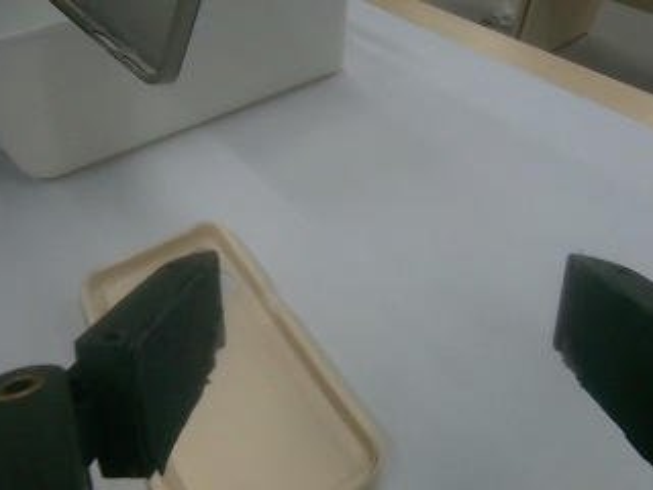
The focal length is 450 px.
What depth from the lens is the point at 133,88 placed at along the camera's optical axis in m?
0.292

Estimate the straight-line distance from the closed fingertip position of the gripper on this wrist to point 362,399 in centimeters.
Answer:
10.8

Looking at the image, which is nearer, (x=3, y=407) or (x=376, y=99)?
(x=3, y=407)

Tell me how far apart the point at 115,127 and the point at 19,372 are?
0.891 feet

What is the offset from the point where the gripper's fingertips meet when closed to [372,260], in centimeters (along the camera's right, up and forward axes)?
(1.1, -0.2, 14.0)

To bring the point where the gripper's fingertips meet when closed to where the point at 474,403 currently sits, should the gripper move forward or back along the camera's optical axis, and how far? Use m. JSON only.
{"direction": "forward", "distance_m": 0.084}

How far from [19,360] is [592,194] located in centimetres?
33.9

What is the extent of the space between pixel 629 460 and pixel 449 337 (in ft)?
0.288

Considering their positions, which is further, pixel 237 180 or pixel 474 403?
pixel 237 180

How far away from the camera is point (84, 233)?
0.893 ft

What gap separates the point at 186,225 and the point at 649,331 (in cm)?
25.0

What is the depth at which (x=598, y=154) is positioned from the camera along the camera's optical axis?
12.19 inches

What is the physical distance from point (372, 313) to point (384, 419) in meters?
0.054

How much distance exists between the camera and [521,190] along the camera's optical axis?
28.6cm

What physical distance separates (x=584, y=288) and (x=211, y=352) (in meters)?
0.074

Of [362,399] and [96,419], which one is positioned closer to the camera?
[96,419]

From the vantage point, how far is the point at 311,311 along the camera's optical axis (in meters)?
0.231

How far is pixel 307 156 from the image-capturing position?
315 millimetres

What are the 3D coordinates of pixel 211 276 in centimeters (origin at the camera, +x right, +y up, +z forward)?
(-2.3, -0.6, 9.3)

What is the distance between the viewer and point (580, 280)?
7.9cm

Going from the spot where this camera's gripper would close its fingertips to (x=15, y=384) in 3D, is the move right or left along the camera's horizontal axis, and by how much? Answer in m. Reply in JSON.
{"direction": "left", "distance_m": 0.059}

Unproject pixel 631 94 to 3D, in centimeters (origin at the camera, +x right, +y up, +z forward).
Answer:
(28.8, 14.1, 40.0)

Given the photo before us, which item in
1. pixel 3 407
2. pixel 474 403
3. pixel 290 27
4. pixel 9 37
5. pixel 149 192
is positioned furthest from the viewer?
pixel 290 27

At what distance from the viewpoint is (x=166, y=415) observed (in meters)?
0.074

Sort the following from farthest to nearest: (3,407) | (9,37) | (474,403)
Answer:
(9,37) > (474,403) > (3,407)

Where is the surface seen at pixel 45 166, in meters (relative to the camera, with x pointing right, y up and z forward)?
(-0.180, 0.051, 0.294)

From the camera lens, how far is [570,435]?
0.605ft
